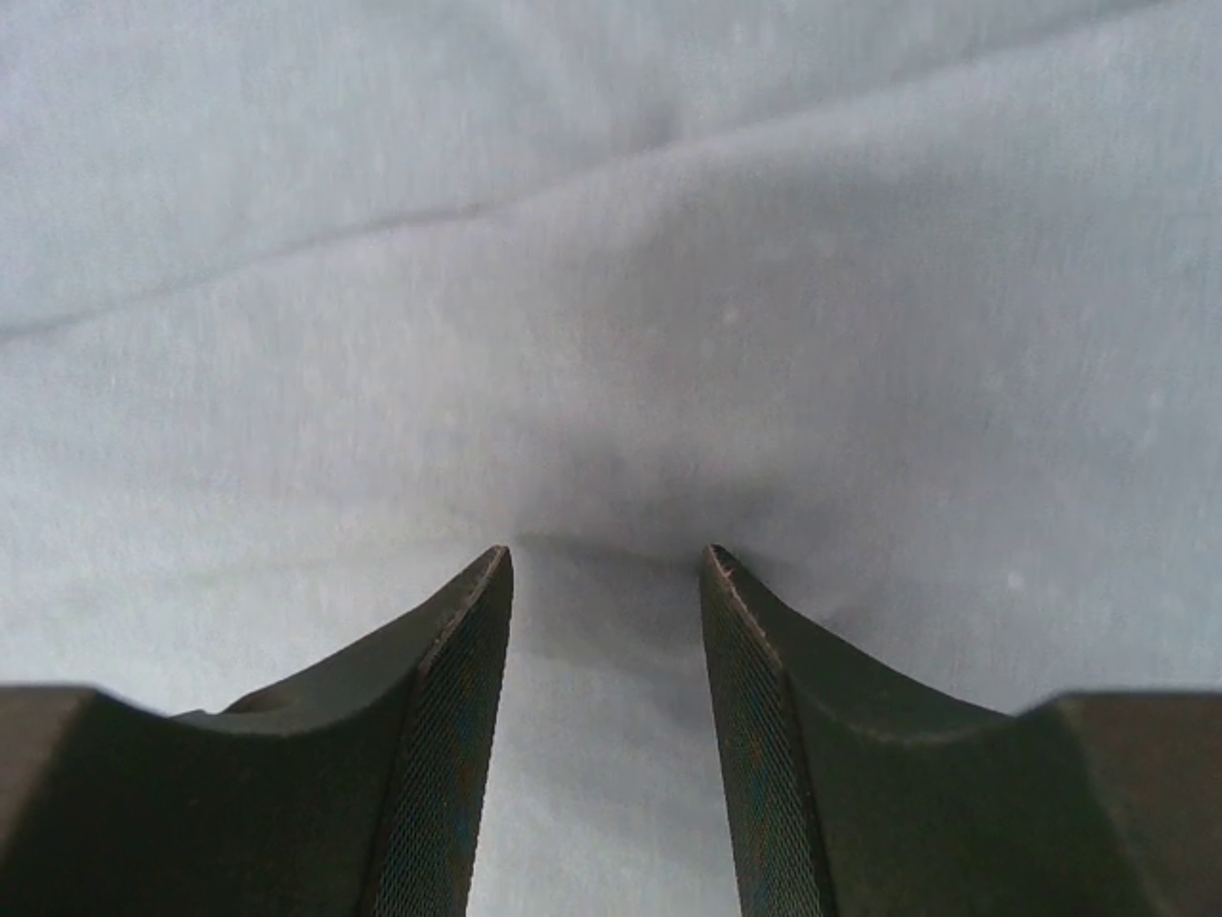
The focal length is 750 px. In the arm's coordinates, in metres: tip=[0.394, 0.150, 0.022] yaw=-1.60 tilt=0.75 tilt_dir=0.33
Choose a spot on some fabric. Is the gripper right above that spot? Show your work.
Fabric: pixel (829, 287)
Going straight down, the gripper lands at: (621, 548)
Gap right in the picture ≈ 0.040 m
Gap up in the picture ≈ 0.053 m
Picture right, in the arm's axes = (cos(yaw), sin(yaw)) = (cos(-1.60), sin(-1.60)) = (-0.029, -1.000)
Picture up, in the arm's axes = (-sin(yaw), cos(yaw)) = (1.000, -0.029)
Move = gap right × picture right + gap up × picture up = 0.040 × (-0.029, -1.000) + 0.053 × (1.000, -0.029) = (0.052, -0.042) m
Goal = tip + move = (0.394, 0.150) + (0.052, -0.042) = (0.446, 0.108) m
Length of the move = √(0.052² + (-0.042)²) = 0.067 m
Lined up (within 0.02 m)? 0.067 ≥ 0.02, so no
